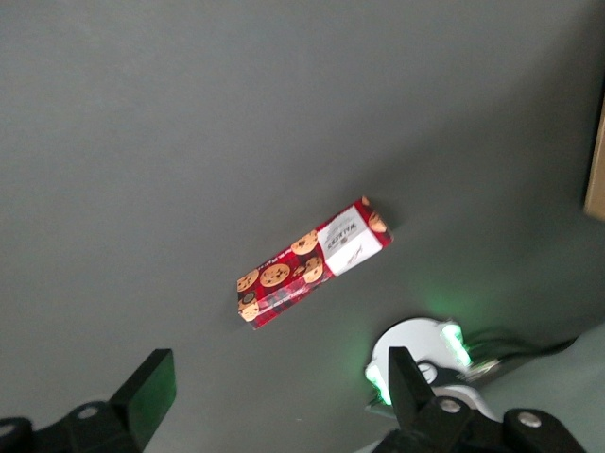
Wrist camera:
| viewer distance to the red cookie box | 0.491 meters |
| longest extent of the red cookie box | 0.234 meters |
